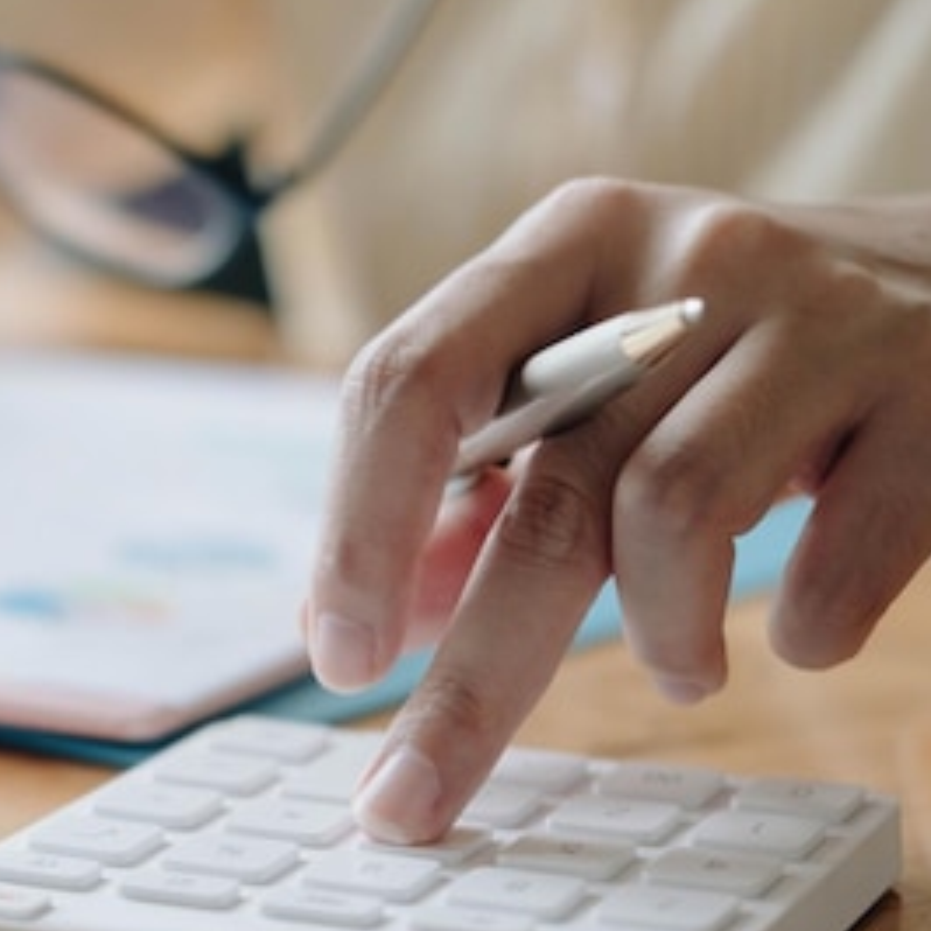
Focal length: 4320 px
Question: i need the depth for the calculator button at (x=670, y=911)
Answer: ~23.1 inches

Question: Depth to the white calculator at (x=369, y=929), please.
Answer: ~23.0 inches

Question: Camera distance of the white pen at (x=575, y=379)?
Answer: ~25.2 inches

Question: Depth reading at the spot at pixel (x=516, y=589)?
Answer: ~25.6 inches

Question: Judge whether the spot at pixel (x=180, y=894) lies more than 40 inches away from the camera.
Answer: No

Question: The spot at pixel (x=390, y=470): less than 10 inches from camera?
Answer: No

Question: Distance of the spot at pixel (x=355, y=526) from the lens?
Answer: ~25.5 inches

